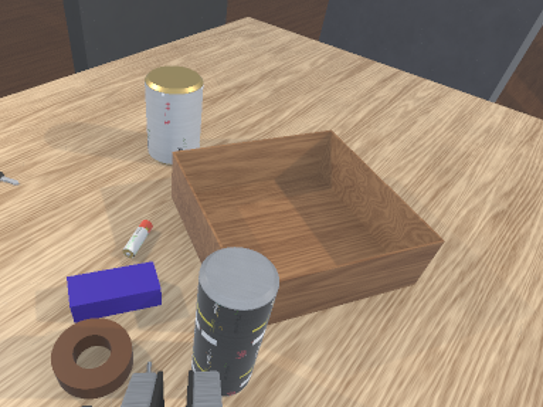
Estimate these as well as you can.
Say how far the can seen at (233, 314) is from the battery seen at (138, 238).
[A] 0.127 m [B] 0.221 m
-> [B] 0.221 m
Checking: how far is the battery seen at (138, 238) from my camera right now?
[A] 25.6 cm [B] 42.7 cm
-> [B] 42.7 cm
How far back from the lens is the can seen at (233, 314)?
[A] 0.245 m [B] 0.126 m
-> [A] 0.245 m
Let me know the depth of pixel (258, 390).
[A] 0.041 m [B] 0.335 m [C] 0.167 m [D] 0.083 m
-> [B] 0.335 m
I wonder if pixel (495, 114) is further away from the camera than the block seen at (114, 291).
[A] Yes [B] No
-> [A] Yes
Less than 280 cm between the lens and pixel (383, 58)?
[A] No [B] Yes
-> [B] Yes
